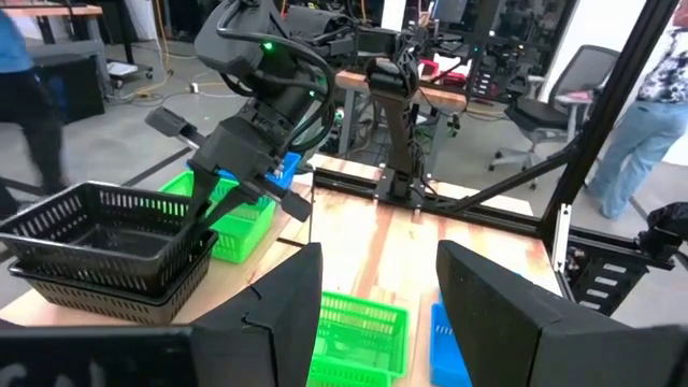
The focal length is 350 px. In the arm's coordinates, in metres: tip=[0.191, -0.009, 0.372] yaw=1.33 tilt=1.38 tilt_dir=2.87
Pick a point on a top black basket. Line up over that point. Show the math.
Top black basket: at (102, 219)
Going straight down, the gripper lands: below the image
Error right in the image: about -0.272 m
Error up in the image: about 0.253 m
Image right, in the arm's axes = (cos(yaw), sin(yaw)) = (cos(1.33), sin(1.33)) = (0.238, 0.971)
Image up, in the arm's axes = (-sin(yaw), cos(yaw)) = (-0.971, 0.238)
Move = error right * image right + error up * image up = -0.272 * (0.238, 0.971) + 0.253 * (-0.971, 0.238) = (-0.310, -0.204) m
Target = tip + move = (0.191, -0.009) + (-0.310, -0.204) = (-0.119, -0.213) m
Distance to move = sqrt((-0.310)^2 + (-0.204)^2) = 0.371 m
Lined up before moving (within 0.02 m)? 0.371 >= 0.02, so no
